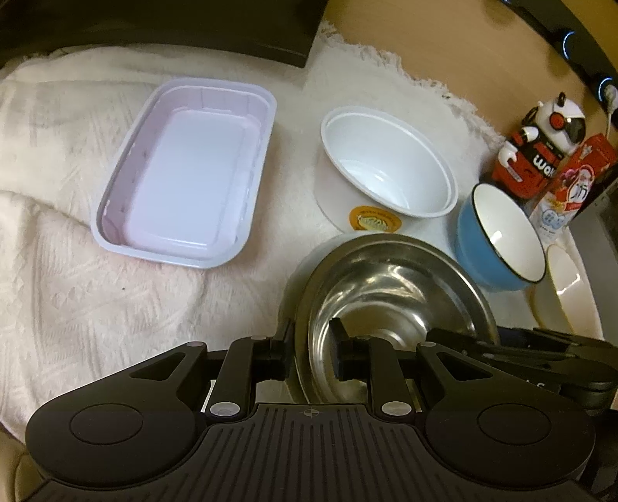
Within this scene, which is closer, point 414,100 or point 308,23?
point 308,23

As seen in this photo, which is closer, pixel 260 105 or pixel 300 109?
pixel 260 105

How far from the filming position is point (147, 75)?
0.25 metres

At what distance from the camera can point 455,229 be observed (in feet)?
1.14

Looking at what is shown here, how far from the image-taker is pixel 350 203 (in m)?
0.24

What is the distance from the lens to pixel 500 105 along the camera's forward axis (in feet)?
1.26

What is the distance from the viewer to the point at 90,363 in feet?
0.49

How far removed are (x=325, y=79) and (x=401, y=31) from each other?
0.16 m

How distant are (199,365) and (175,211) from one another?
0.17 metres

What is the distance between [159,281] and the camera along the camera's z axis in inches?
7.70

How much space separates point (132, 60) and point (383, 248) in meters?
0.36

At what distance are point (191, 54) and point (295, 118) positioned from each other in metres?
0.16

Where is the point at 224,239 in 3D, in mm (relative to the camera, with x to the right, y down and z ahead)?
(-64, -9, 214)

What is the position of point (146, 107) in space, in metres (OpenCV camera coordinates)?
(-0.140, -0.124, 0.200)

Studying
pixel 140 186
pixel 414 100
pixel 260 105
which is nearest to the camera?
pixel 140 186

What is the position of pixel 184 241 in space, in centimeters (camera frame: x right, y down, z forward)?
(-9.5, -0.7, 21.0)

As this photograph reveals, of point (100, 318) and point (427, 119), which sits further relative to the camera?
point (427, 119)

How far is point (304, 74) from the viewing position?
0.32 metres

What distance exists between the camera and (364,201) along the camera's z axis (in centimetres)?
22.9

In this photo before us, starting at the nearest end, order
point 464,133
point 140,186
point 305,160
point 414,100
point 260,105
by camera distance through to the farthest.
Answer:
point 140,186 < point 260,105 < point 305,160 < point 414,100 < point 464,133

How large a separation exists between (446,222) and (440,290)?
7.27 inches

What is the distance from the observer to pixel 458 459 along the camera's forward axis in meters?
0.04

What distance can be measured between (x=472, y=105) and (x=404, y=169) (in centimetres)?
24.6
